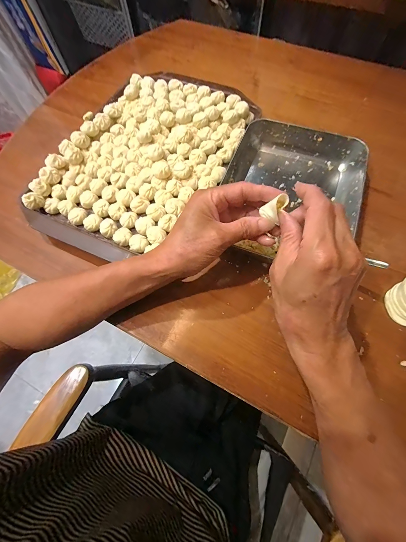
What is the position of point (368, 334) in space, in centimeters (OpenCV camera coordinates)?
(21.6, 8.3, 31.3)

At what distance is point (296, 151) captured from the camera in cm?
42.7

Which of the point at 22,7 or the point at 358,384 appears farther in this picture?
the point at 22,7

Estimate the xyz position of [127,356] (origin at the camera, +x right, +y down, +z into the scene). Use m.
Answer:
(-0.343, 0.385, 1.084)

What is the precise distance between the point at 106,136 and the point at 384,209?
1.638 ft

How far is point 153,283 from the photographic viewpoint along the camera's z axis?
10.82 inches

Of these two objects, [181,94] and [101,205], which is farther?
[181,94]

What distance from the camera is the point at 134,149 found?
0.423 metres

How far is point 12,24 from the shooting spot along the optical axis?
100.2cm

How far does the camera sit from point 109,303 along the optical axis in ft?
0.935

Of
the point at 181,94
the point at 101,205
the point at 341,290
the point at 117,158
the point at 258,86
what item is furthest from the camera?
the point at 258,86

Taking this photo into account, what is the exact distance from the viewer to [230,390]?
0.294m

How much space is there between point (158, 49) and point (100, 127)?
0.326m

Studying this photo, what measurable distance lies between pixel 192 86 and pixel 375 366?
0.566 metres

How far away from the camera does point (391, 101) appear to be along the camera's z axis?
0.496 metres

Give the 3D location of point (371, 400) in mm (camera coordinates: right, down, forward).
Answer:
(150, 115, 213)

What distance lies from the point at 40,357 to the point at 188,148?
110.8 centimetres

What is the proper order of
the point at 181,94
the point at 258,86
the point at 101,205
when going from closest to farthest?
the point at 101,205 < the point at 181,94 < the point at 258,86

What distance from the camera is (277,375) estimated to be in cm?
29.5

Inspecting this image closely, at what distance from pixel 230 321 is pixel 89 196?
0.301 metres

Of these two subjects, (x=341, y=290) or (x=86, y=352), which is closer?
(x=341, y=290)

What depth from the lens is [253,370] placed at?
0.979 feet

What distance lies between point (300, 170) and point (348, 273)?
0.974 feet
